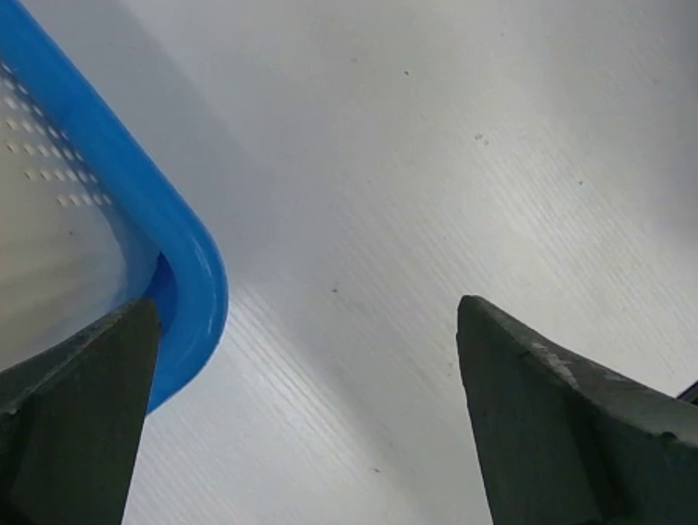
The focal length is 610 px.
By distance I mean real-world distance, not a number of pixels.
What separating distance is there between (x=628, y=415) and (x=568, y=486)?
0.050 ft

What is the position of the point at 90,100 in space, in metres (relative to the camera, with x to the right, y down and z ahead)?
(-0.095, -0.059, 0.213)

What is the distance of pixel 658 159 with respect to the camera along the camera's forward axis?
347 millimetres

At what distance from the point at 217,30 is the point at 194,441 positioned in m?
0.23

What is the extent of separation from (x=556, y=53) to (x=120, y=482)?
1.027 ft

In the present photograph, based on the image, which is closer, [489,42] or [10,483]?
[10,483]

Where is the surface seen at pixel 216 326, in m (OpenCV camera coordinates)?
(-0.050, 0.024, 0.226)

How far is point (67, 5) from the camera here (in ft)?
1.04

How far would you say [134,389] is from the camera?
0.414 ft

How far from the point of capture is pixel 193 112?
12.87 inches

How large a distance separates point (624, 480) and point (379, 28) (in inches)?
11.74

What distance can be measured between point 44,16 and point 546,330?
0.33m

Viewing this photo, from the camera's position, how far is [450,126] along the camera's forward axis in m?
0.34

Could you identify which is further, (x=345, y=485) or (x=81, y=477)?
(x=345, y=485)

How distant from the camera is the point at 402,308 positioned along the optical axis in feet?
1.14

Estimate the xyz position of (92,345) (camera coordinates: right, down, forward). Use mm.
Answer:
(-46, 15, 106)

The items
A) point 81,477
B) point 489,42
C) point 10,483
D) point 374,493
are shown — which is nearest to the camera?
point 10,483

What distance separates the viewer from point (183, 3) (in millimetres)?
320

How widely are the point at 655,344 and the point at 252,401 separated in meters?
0.23

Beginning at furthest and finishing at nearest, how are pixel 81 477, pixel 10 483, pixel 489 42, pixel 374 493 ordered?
pixel 374 493
pixel 489 42
pixel 81 477
pixel 10 483

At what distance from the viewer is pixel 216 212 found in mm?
334

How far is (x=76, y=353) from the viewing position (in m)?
0.10

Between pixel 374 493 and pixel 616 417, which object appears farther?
pixel 374 493
